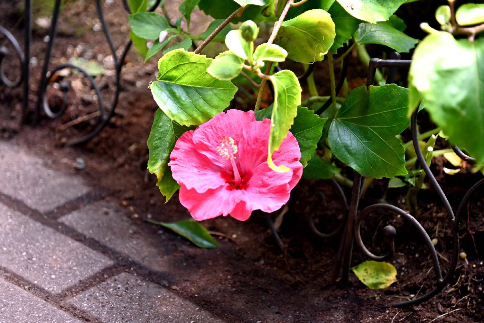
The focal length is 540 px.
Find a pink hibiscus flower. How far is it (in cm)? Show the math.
Position in the image: (233, 168)
Opposite edges: (171, 169), (301, 166)
Apparent span = √((301 − 171)² + (169 − 166)²) = 130 px
Actual span ≈ 11.6 cm
Distance from the camera = focal length × actual span ÷ apparent span = 540 × 11.6 ÷ 130 = 48.2 cm
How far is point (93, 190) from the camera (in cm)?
80.3
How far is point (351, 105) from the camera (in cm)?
55.5
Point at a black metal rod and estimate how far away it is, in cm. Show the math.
Position in the image: (351, 228)
Opposite edges: (343, 284), (357, 172)
Apparent span = √((357 − 343)² + (284 − 172)²) = 113 px
Actual span ≈ 12.1 cm
Distance from the camera = focal length × actual span ÷ apparent span = 540 × 12.1 ÷ 113 = 57.8 cm
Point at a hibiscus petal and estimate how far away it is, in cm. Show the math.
Position in the image: (210, 201)
Opposite edges: (180, 203), (246, 198)
Apparent span = √((246 − 180)² + (203 − 198)²) = 66 px
Actual span ≈ 5.6 cm
Distance from the camera = focal length × actual span ÷ apparent span = 540 × 5.6 ÷ 66 = 45.8 cm
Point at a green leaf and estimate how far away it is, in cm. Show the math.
Position in the image: (282, 111)
Opposite edges: (274, 170), (288, 70)
Apparent span = √((288 − 274)² + (170 − 70)²) = 101 px
Actual span ≈ 8.2 cm
Distance from the camera = focal length × actual span ÷ apparent span = 540 × 8.2 ÷ 101 = 43.8 cm
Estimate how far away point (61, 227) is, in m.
0.698
